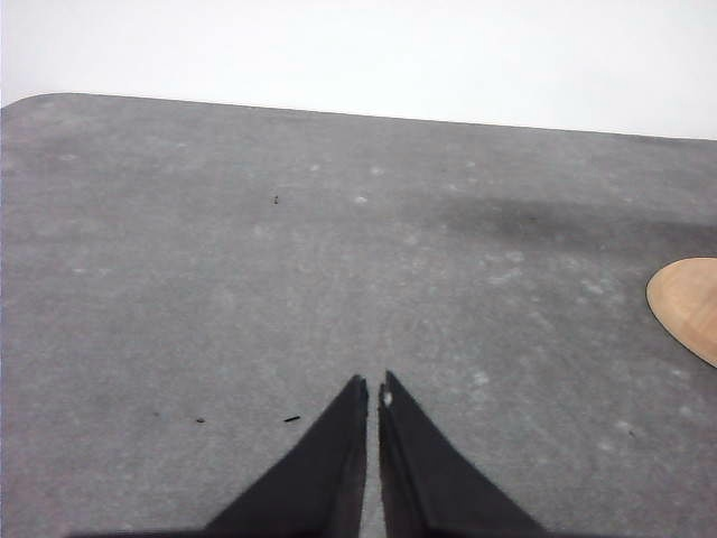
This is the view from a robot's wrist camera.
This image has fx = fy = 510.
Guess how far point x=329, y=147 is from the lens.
Close to 588 mm.

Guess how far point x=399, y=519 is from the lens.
Close to 92 mm.

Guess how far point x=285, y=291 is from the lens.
Close to 347 mm.

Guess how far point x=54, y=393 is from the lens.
Close to 257 mm.

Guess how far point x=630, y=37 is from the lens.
Close to 656 mm.

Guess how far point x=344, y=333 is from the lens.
Close to 315 mm.

